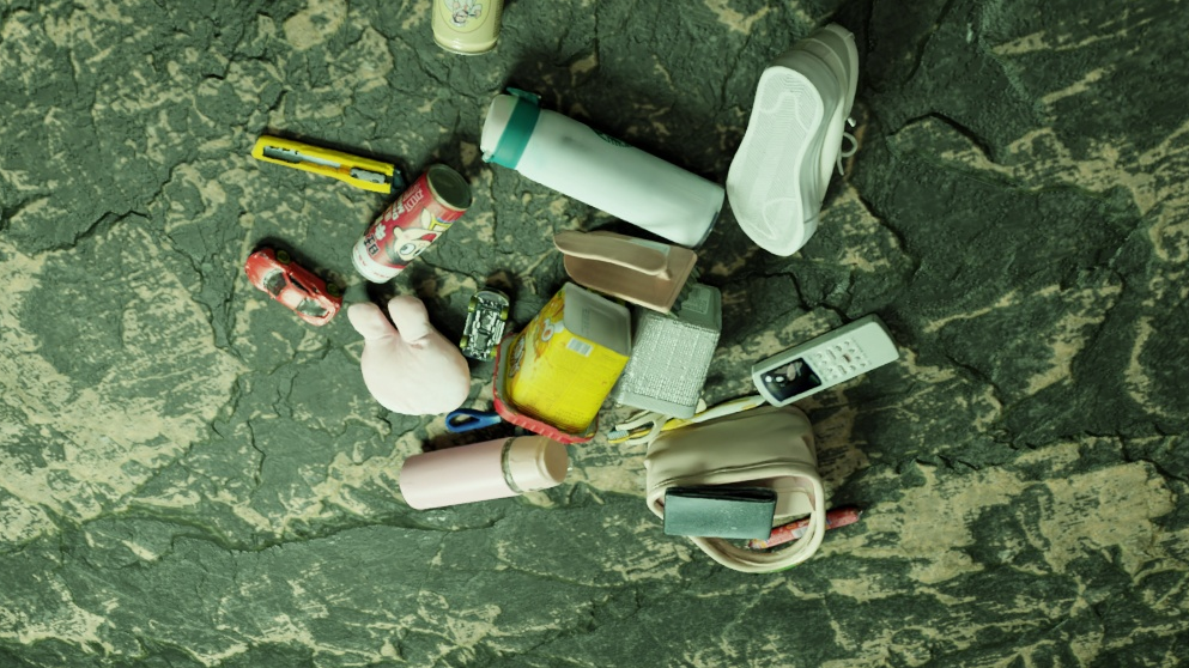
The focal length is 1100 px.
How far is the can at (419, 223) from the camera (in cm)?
106.8
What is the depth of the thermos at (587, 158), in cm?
99.9
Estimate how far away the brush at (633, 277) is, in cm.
104.0
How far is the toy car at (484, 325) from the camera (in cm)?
114.8
